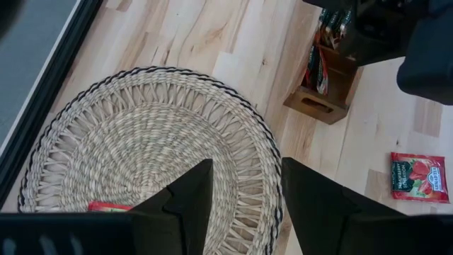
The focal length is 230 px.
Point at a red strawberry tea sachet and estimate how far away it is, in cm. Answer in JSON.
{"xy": [419, 180], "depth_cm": 31.0}
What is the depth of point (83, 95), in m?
0.347
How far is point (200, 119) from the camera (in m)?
0.336
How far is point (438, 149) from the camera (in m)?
0.324
